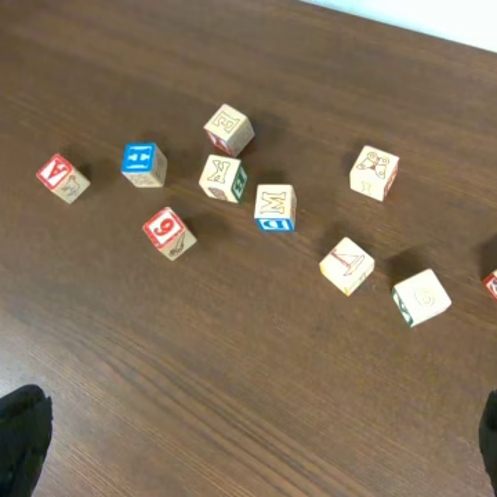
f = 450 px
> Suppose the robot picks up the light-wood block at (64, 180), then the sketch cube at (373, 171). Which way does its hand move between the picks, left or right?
Right
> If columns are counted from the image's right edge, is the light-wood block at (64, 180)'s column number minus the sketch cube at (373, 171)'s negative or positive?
Positive
